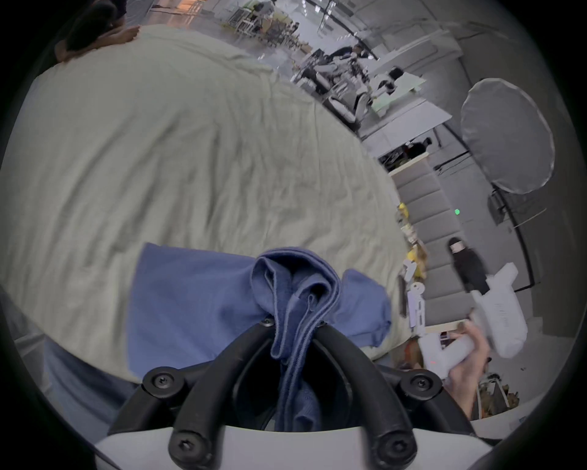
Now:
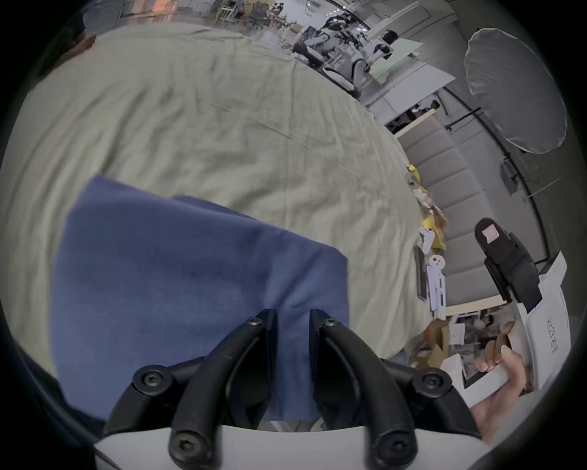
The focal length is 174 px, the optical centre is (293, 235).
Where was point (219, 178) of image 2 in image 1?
[285, 229]
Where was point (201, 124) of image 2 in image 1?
[267, 181]
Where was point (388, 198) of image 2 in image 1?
[381, 237]
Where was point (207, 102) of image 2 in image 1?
[266, 158]
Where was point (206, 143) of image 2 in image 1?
[273, 199]
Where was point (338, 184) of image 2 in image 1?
[348, 230]
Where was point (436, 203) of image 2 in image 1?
[420, 237]
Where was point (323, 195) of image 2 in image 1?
[340, 240]
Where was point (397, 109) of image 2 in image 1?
[393, 143]
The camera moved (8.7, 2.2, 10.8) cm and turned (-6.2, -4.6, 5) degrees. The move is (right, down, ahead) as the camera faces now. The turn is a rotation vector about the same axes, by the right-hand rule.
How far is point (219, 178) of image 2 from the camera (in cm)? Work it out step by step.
In image 1: (285, 229)
Lens distortion: too large to triangulate
Depth ≈ 17.1 cm
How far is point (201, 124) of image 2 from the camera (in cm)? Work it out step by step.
In image 1: (267, 181)
Lens distortion: too large to triangulate
Depth ≈ 17.6 cm
